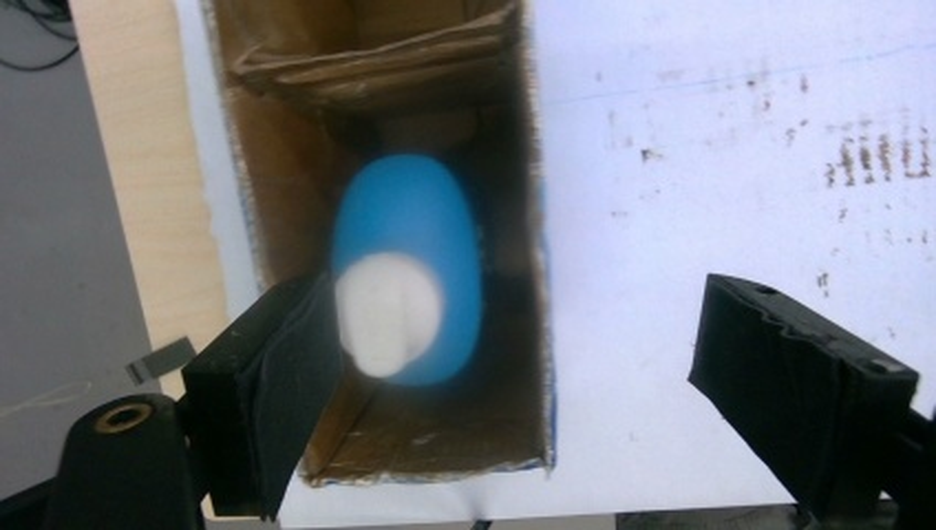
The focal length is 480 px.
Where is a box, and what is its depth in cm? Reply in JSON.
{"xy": [365, 80], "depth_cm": 21.1}
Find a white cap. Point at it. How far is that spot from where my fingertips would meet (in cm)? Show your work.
Where the fingertips would meet: pixel (509, 297), depth ≈ 11.4 cm
White cap: pixel (387, 292), depth ≈ 13.9 cm
Ahead = object depth - fingertip depth = 13.9 - 11.4 = 2.5 cm
Right of the fingertips ≈ -3.3 cm
Down from the fingertips ≈ 0.0 cm
Distance = sqrt(ahead^2 + right^2 + down^2) = sqrt(2.5^2 + (-3.3)^2 + 0.0^2) = 4.1 cm
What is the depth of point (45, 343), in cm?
108.8
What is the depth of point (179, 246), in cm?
36.3
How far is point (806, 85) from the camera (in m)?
0.295
